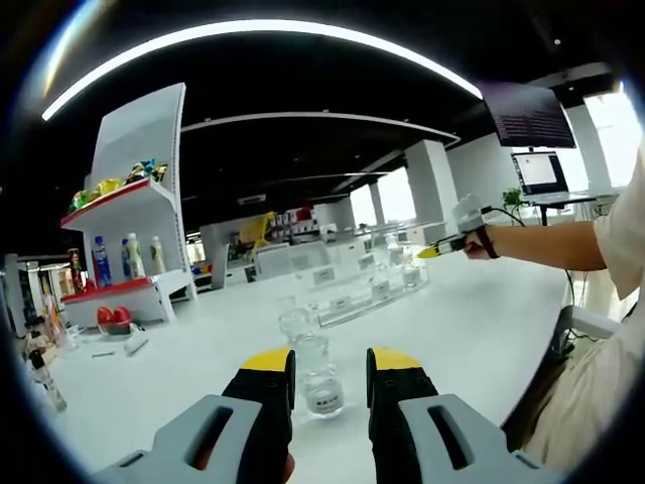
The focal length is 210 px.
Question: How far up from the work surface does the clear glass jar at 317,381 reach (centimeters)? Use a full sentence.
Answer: As it sits, the clear glass jar at 317,381 is 9.0 cm tall.

